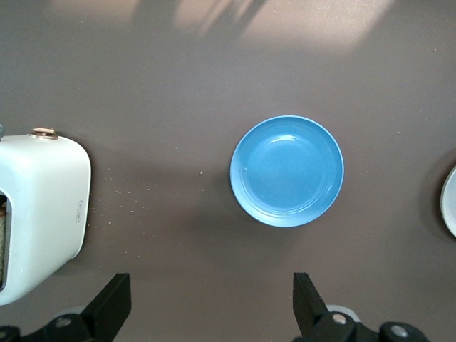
Prompt: Which sideways move, left or right, lines the gripper up with the white toaster?
Response: left

Prompt: Find the white toaster in the image. Is the blue plate located at <287, 169> to the right or left of it?
Response: right

